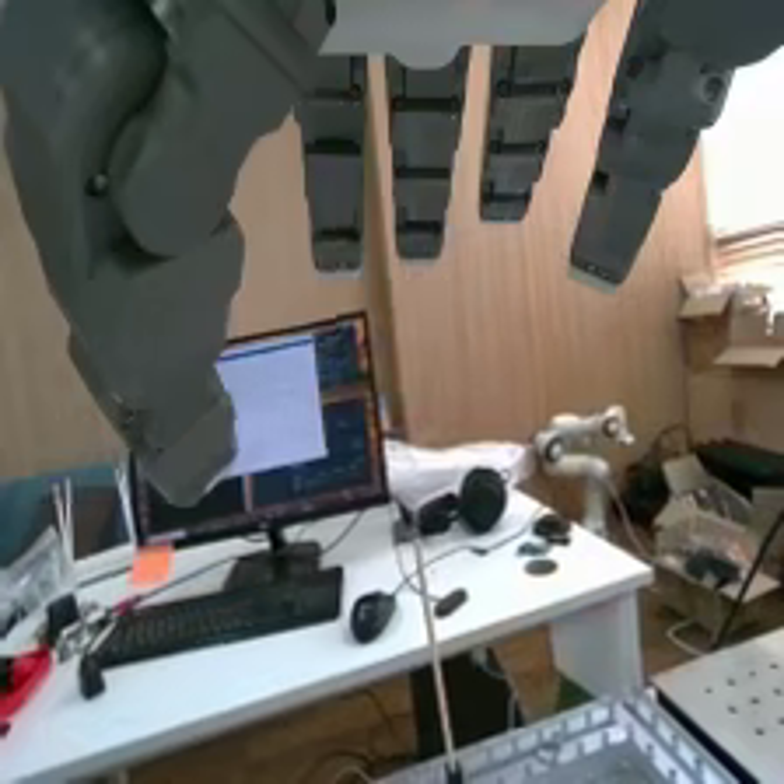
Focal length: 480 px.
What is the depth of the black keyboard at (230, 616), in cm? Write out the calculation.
Physical span ≈ 44.7 cm
Endpoints: (98, 644), (341, 593)
Span in pixels = √((341 - 98)² + (644 - 593)²) = 248 px
Distance from the camera = focal length · physical span / span in pixels = 480 · 44.7 / 248 = 86.5 cm
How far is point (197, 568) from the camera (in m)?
1.129
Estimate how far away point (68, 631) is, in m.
0.923
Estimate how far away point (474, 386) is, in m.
2.743
